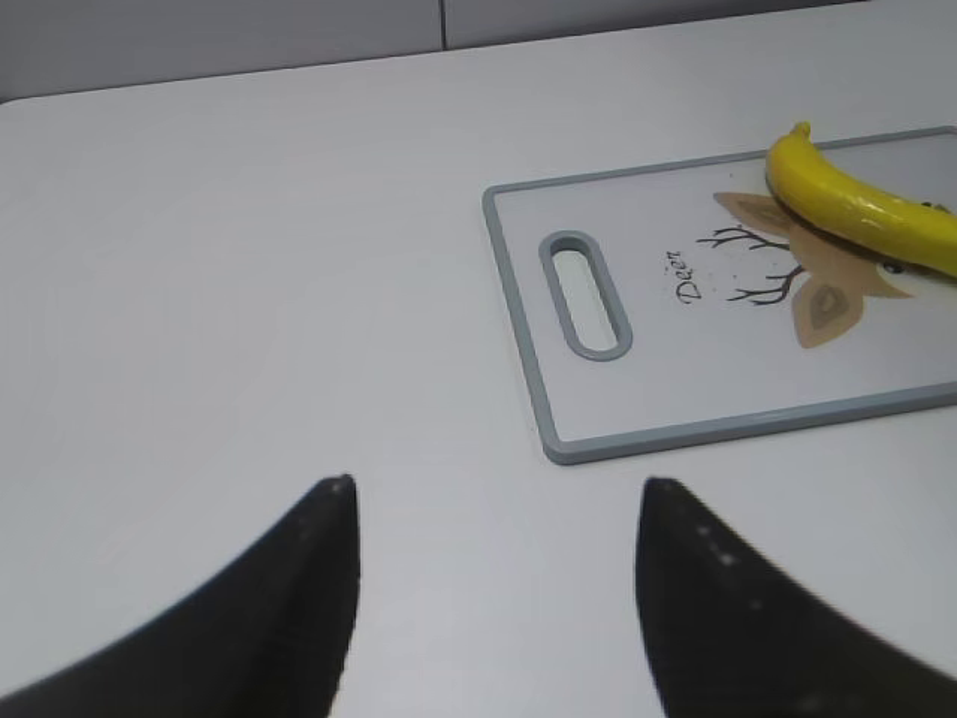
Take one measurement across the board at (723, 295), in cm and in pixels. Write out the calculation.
Actual span ~ 24.5 cm
Edges: (513, 328), (912, 267)
Span in pixels = sqrt((912 - 513)**2 + (328 - 267)**2) = 404 px
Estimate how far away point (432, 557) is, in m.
0.345
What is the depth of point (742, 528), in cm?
35.0
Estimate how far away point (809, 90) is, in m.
0.587
